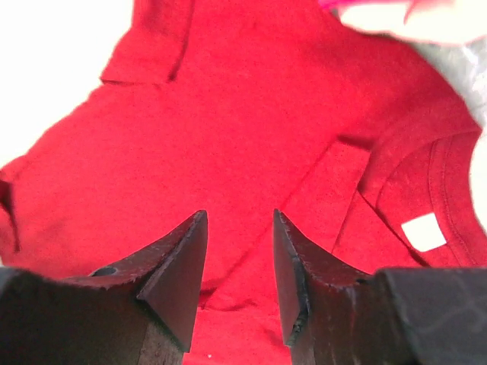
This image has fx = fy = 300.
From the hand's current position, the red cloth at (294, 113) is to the right.
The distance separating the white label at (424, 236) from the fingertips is 0.169 m.
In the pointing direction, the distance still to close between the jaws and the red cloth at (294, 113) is 0.121 m.
